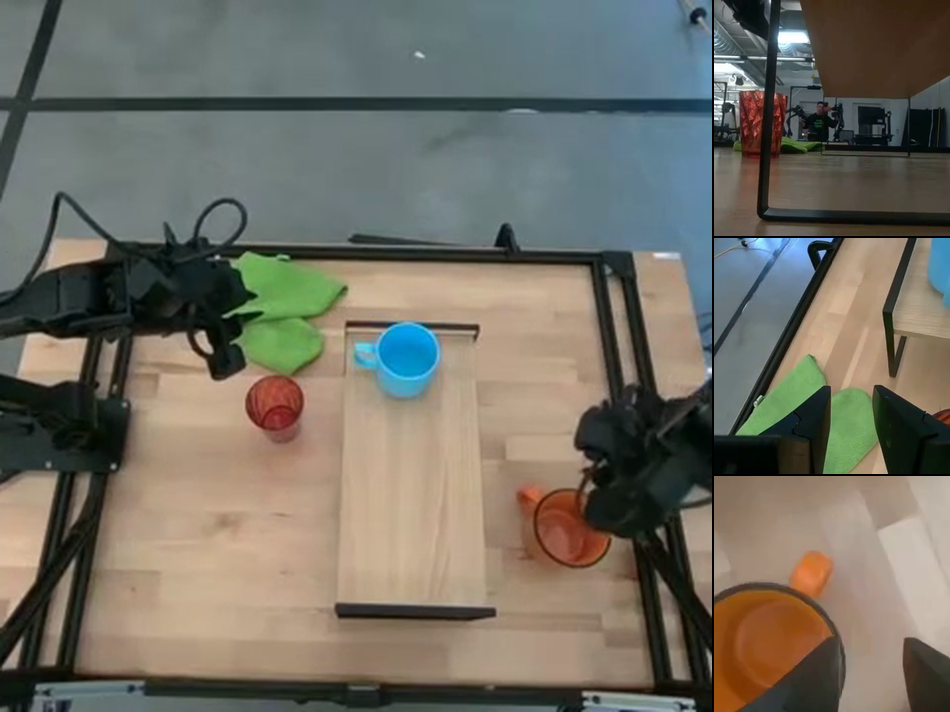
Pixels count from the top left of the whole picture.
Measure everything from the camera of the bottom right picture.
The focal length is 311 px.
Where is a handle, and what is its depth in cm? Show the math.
Pixel: (813, 572)
Opposite edges: (796, 565), (827, 580)
Span in the image = sqrt((827 - 796)^2 + (580 - 565)^2) = 34 px
Actual span ≈ 2.5 cm
Distance from the camera = focal length * actual span / span in the image = 311 * 2.5 / 34 = 22.9 cm
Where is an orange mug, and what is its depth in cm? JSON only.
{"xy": [749, 657], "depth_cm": 29.6}
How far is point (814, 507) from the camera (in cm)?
29.7
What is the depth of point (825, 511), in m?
0.298
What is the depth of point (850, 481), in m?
0.296
